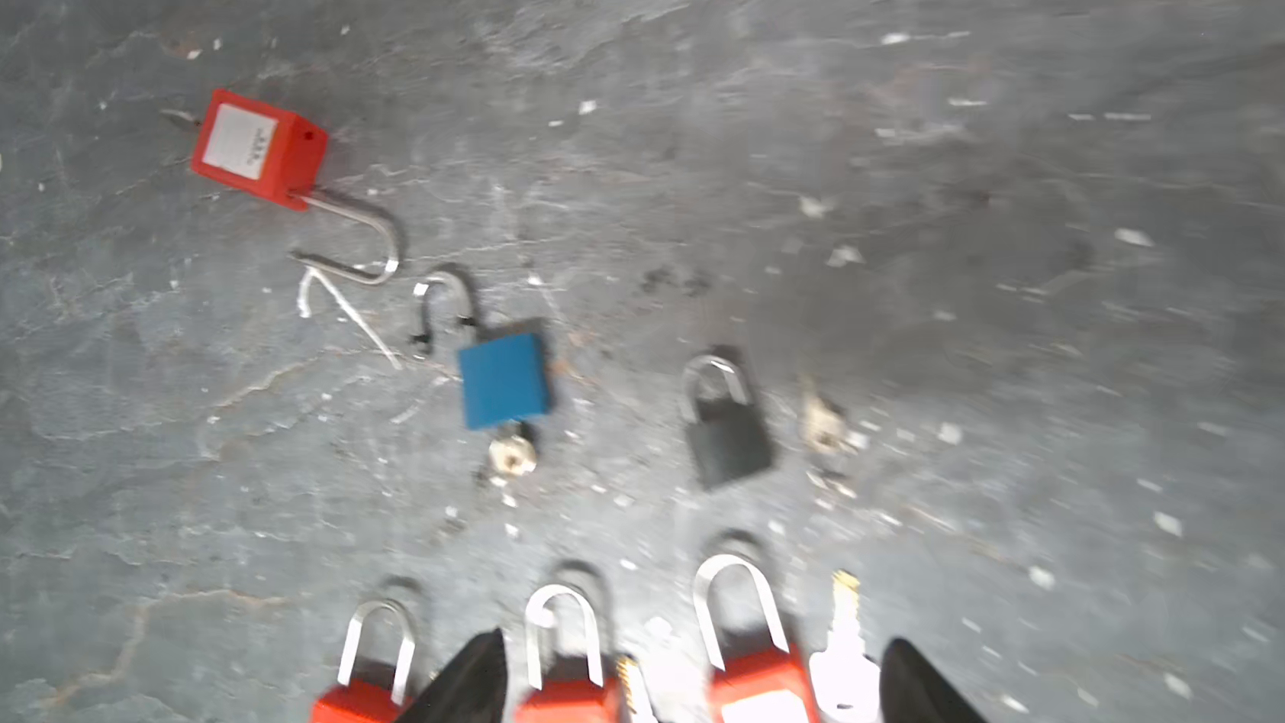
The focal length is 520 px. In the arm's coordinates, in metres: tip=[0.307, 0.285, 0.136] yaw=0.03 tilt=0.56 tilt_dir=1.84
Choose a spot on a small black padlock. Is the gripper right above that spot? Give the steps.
Small black padlock: at (731, 447)
Spot straight below the gripper: (730, 516)
Gap right in the image ≈ 0.001 m
Gap up in the image ≈ 0.028 m
Image right, in the arm's axes = (cos(yaw), sin(yaw)) = (cos(0.03), sin(0.03)) = (1.000, 0.030)
Image up, in the arm's axes = (-sin(yaw), cos(yaw)) = (-0.030, 1.000)
Move = gap right × image right + gap up × image up = 0.001 × (1.000, 0.030) + 0.028 × (-0.030, 1.000) = (0.000, 0.028) m
New position = tip + move = (0.307, 0.285) + (0.000, 0.028) = (0.307, 0.313) m
Length of the move = √(0.000² + 0.028²) = 0.028 m
Lined up (within 0.02 m)? 0.028 ≥ 0.02, so no
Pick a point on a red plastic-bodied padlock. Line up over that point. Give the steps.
Red plastic-bodied padlock: at (761, 698)
Spot straight below the gripper: (730, 516)
Gap right in the image ≈ 0.012 m
Gap up in the image ≈ -0.059 m
Image right, in the arm's axes = (cos(yaw), sin(yaw)) = (cos(0.03), sin(0.03)) = (1.000, 0.030)
Image up, in the arm's axes = (-sin(yaw), cos(yaw)) = (-0.030, 1.000)
Move = gap right × image right + gap up × image up = 0.012 × (1.000, 0.030) + (-0.059) × (-0.030, 1.000) = (0.014, -0.059) m
New position = tip + move = (0.307, 0.285) + (0.014, -0.059) = (0.321, 0.226) m
Length of the move = √(0.014² + (-0.059)²) = 0.061 m
Lined up already (within 0.02 m)? 0.061 ≥ 0.02, so no
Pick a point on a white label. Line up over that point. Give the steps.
White label: at (237, 148)
Spot straight below the gripper: (730, 516)
Gap right in the image ≈ -0.223 m
Gap up in the image ≈ 0.155 m
Image right, in the arm's axes = (cos(yaw), sin(yaw)) = (cos(0.03), sin(0.03)) = (1.000, 0.030)
Image up, in the arm's axes = (-sin(yaw), cos(yaw)) = (-0.030, 1.000)
Move = gap right × image right + gap up × image up = -0.223 × (1.000, 0.030) + 0.155 × (-0.030, 1.000) = (-0.228, 0.148) m
New position = tip + move = (0.307, 0.285) + (-0.228, 0.148) = (0.079, 0.433) m
Length of the move = √((-0.228)² + 0.148²) = 0.272 m
Lined up already (within 0.02 m)? 0.272 ≥ 0.02, so no
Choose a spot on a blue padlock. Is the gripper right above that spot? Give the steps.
Blue padlock: at (502, 368)
Spot straight below the gripper: (730, 516)
Gap right in the image ≈ -0.097 m
Gap up in the image ≈ 0.059 m
Image right, in the arm's axes = (cos(yaw), sin(yaw)) = (cos(0.03), sin(0.03)) = (1.000, 0.030)
Image up, in the arm's axes = (-sin(yaw), cos(yaw)) = (-0.030, 1.000)
Move = gap right × image right + gap up × image up = -0.097 × (1.000, 0.030) + 0.059 × (-0.030, 1.000) = (-0.099, 0.056) m
New position = tip + move = (0.307, 0.285) + (-0.099, 0.056) = (0.208, 0.341) m
Length of the move = √((-0.099)² + 0.056²) = 0.114 m
Lined up (within 0.02 m)? 0.114 ≥ 0.02, so no
